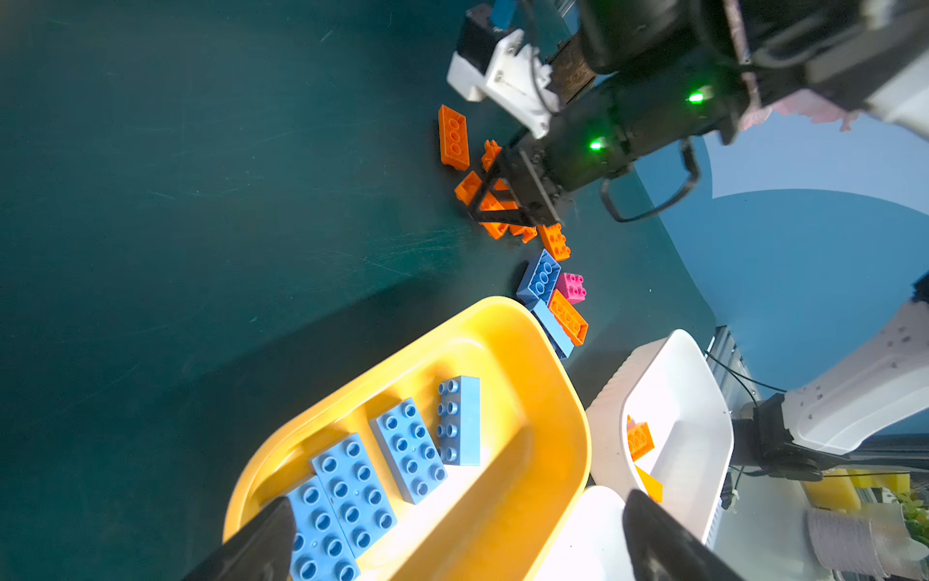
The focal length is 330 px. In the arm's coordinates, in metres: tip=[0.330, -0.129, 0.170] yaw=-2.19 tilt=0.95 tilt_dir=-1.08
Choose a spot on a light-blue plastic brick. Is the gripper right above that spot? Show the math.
Light-blue plastic brick: pixel (404, 440)
Going straight down, the gripper lands at: (336, 477)
Error right in the image ≈ 0.045 m
Error up in the image ≈ 0.020 m
Image right, in the arm's axes = (cos(yaw), sin(yaw)) = (cos(-2.19), sin(-2.19)) = (-0.580, -0.814)
Image up, in the arm's axes = (-sin(yaw), cos(yaw)) = (0.814, -0.580)
Move = error right × image right + error up × image up = 0.045 × (-0.580, -0.814) + 0.020 × (0.814, -0.580) = (-0.010, -0.048) m
Target = tip + move = (0.330, -0.129) + (-0.010, -0.048) = (0.320, -0.177) m
Length of the move = √((-0.010)² + (-0.048)²) = 0.049 m
Lined up (within 0.02 m)? 0.049 ≥ 0.02, so no
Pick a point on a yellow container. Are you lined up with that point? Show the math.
Yellow container: pixel (482, 529)
Going straight down, the gripper lands at: (336, 477)
Error right in the image ≈ 0.126 m
Error up in the image ≈ -0.043 m
Image right, in the arm's axes = (cos(yaw), sin(yaw)) = (cos(-2.19), sin(-2.19)) = (-0.580, -0.814)
Image up, in the arm's axes = (-sin(yaw), cos(yaw)) = (0.814, -0.580)
Move = error right × image right + error up × image up = 0.126 × (-0.580, -0.814) + (-0.043) × (0.814, -0.580) = (-0.108, -0.078) m
Target = tip + move = (0.330, -0.129) + (-0.108, -0.078) = (0.222, -0.207) m
Length of the move = √((-0.108)² + (-0.078)²) = 0.133 m
Lined up (within 0.02 m)? 0.133 ≥ 0.02, so no
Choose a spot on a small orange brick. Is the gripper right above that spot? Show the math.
Small orange brick: pixel (453, 126)
Going straight down, the gripper lands at: (336, 477)
Error right in the image ≈ 0.085 m
Error up in the image ≈ 0.326 m
Image right, in the arm's axes = (cos(yaw), sin(yaw)) = (cos(-2.19), sin(-2.19)) = (-0.580, -0.814)
Image up, in the arm's axes = (-sin(yaw), cos(yaw)) = (0.814, -0.580)
Move = error right × image right + error up × image up = 0.085 × (-0.580, -0.814) + 0.326 × (0.814, -0.580) = (0.216, -0.258) m
Target = tip + move = (0.330, -0.129) + (0.216, -0.258) = (0.546, -0.387) m
Length of the move = √(0.216² + (-0.258)²) = 0.336 m
Lined up (within 0.02 m)? 0.336 ≥ 0.02, so no
